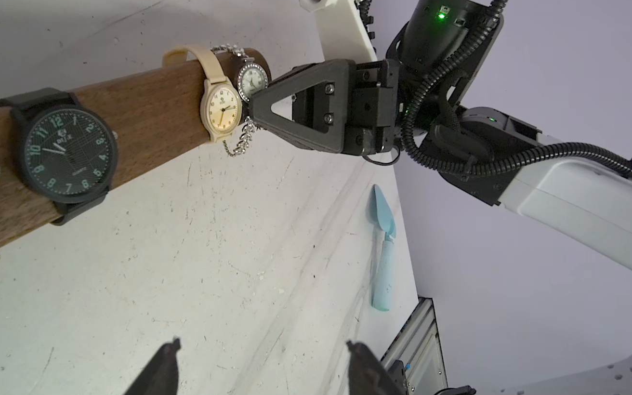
**From this vantage point, how far off is the spot at 378,245?**
around 594 mm

**Give me the range from the camera to the spot at 596,245.**
around 295 mm

**From the spot at 12,101, how far is the spot at 38,174?**
around 31 mm

**What is the distance between the spot at 335,372 and the spot at 596,245, measured point to point?**
around 303 mm

